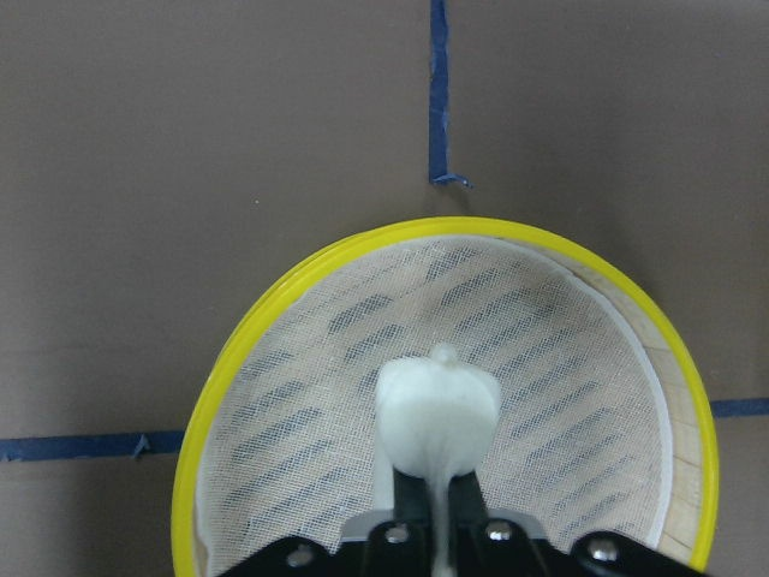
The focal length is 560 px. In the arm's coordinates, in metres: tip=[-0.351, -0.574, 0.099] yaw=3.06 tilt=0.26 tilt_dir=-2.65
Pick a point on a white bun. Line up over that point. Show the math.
White bun: at (434, 410)
Going straight down, the gripper lands at: (375, 427)
Error right in the picture ~ 0.002 m
Error up in the picture ~ 0.022 m
Picture right, in the arm's axes = (cos(yaw), sin(yaw)) = (cos(3.06), sin(3.06)) = (-0.997, 0.082)
Picture up, in the arm's axes = (-sin(yaw), cos(yaw)) = (-0.082, -0.997)
Move = error right * picture right + error up * picture up = 0.002 * (-0.997, 0.082) + 0.022 * (-0.082, -0.997) = (-0.004, -0.022) m
New position = tip + move = (-0.351, -0.574) + (-0.004, -0.022) = (-0.355, -0.596) m
Length of the move = sqrt((-0.004)**2 + (-0.022)**2) = 0.022 m
Lined up to begin with (within 0.02 m)? 0.022 >= 0.02, so no
